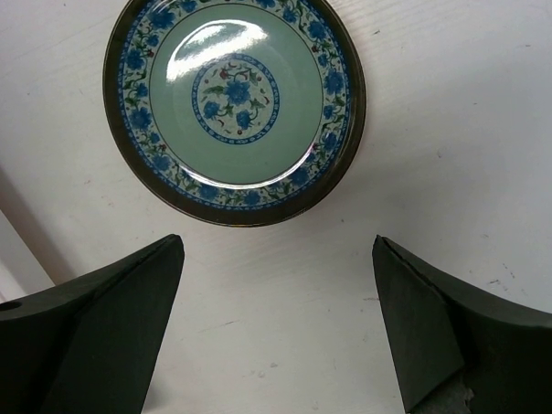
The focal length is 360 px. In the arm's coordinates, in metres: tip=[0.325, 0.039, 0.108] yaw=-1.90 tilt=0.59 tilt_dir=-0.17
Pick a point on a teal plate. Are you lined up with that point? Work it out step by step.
Teal plate: at (234, 87)
Going straight down, the gripper lands at: (297, 192)
Error right in the picture ~ -0.040 m
Error up in the picture ~ 0.064 m
Picture right, in the arm's axes = (cos(yaw), sin(yaw)) = (cos(-1.90), sin(-1.90)) = (-0.323, -0.946)
Picture up, in the arm's axes = (-sin(yaw), cos(yaw)) = (0.946, -0.323)
Move = error right * picture right + error up * picture up = -0.040 * (-0.323, -0.946) + 0.064 * (0.946, -0.323) = (0.073, 0.017) m
Target = tip + move = (0.325, 0.039) + (0.073, 0.017) = (0.398, 0.056) m
Distance to move = sqrt(0.073**2 + 0.017**2) = 0.075 m
Lined up (within 0.02 m)? 0.075 >= 0.02, so no
